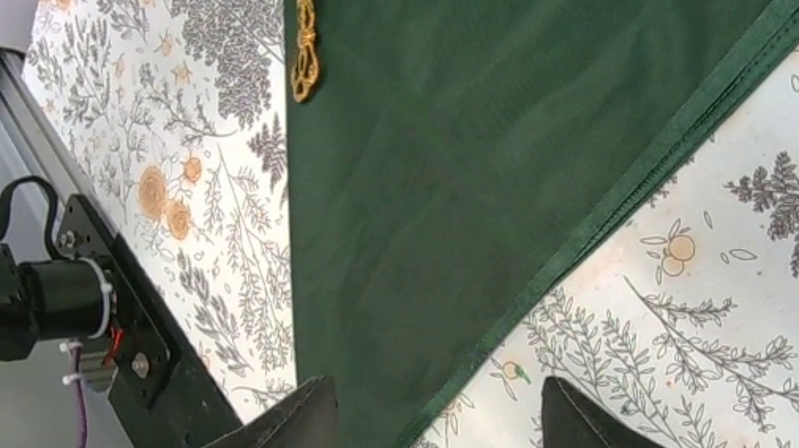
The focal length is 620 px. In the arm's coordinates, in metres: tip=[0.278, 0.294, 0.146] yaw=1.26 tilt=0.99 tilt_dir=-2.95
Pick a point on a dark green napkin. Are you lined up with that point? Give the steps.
Dark green napkin: pixel (525, 74)
Spot straight below the gripper: (630, 345)
Offset right in the image ≈ -0.046 m
Offset up in the image ≈ 0.118 m
Image right, in the arm's axes = (cos(yaw), sin(yaw)) = (cos(1.26), sin(1.26)) = (0.306, 0.952)
Image up, in the arm's axes = (-sin(yaw), cos(yaw)) = (-0.952, 0.306)
Move = offset right · image right + offset up · image up = -0.046 · (0.306, 0.952) + 0.118 · (-0.952, 0.306) = (-0.126, -0.008) m
New position = tip + move = (0.278, 0.294) + (-0.126, -0.008) = (0.152, 0.286) m
Length of the move = √((-0.126)² + (-0.008)²) = 0.126 m
Lined up (within 0.02 m)? 0.126 ≥ 0.02, so no
